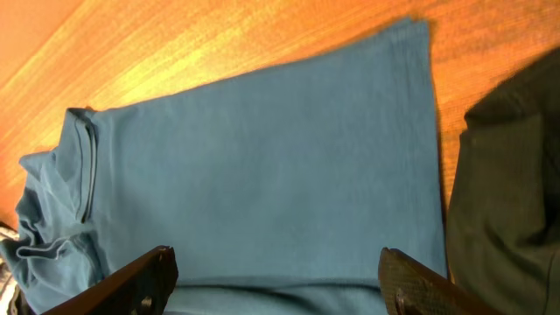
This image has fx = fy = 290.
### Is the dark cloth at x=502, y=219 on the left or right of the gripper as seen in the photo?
Right

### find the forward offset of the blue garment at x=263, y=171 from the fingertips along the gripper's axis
Roughly 189 mm

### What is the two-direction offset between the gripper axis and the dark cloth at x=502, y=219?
Right: 141 mm; down: 38 mm

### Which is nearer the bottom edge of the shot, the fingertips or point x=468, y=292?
Point x=468, y=292

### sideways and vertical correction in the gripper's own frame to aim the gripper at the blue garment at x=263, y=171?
Left: 15 mm; down: 64 mm

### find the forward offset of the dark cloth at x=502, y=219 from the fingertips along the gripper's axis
Roughly 74 mm

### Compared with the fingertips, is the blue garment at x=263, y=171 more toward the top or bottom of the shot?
Top

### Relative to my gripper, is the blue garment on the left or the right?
Left

